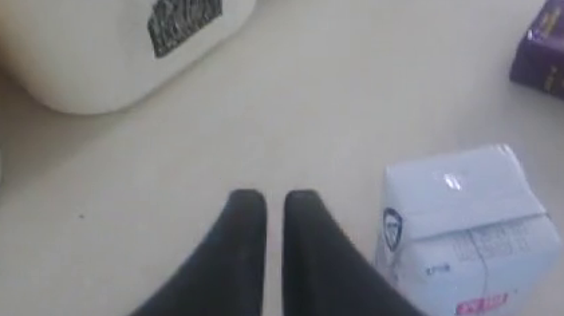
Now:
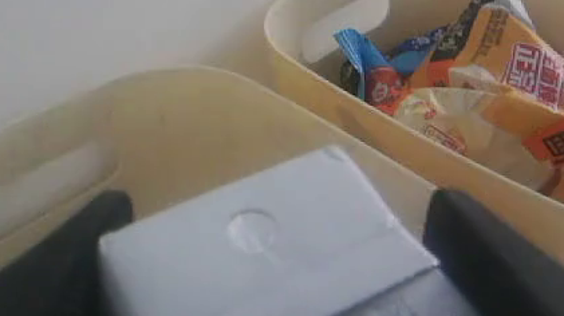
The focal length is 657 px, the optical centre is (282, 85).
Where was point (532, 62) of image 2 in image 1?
out of view
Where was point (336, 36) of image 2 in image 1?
out of view
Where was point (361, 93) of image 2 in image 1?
out of view
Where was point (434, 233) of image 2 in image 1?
on the gripper
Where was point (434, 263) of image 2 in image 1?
on the gripper
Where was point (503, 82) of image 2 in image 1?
out of view
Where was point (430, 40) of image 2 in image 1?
out of view
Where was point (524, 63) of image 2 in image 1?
out of view
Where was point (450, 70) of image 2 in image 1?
out of view
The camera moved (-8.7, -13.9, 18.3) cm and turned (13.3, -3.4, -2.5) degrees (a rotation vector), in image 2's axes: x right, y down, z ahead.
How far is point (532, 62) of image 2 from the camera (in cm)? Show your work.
Match in image 1: out of view, so can't triangulate
Estimated depth ≈ 30.8 cm
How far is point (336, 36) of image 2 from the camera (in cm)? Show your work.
Match in image 1: out of view, so can't triangulate
Estimated depth ≈ 36.5 cm
